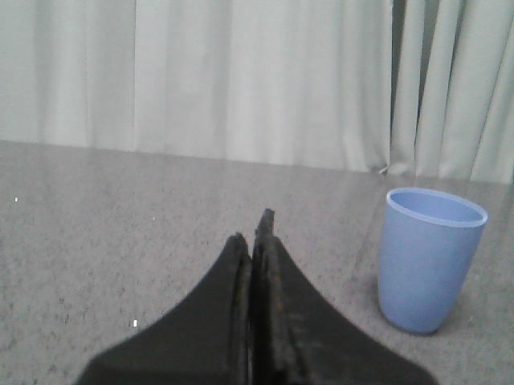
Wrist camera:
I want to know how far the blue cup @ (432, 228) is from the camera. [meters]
0.301 m
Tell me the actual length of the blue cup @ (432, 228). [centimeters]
12.6 cm
